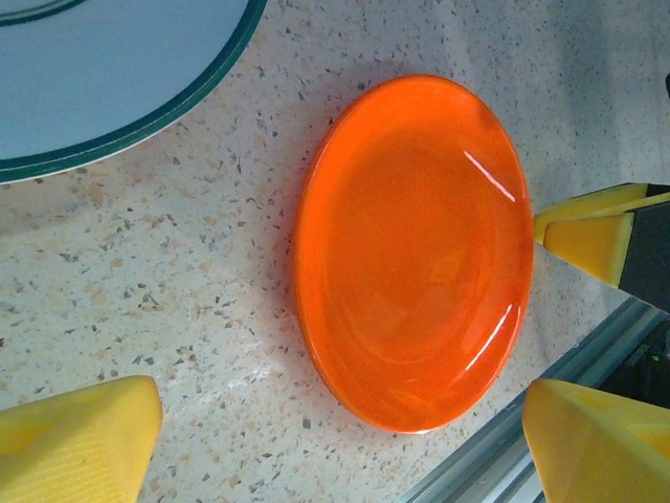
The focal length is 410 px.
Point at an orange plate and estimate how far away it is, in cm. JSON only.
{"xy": [415, 233], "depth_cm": 18.6}
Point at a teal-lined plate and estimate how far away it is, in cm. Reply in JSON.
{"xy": [98, 73], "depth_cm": 10.2}
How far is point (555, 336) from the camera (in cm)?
28.4
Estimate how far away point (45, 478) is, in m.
0.06
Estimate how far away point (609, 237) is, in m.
0.19
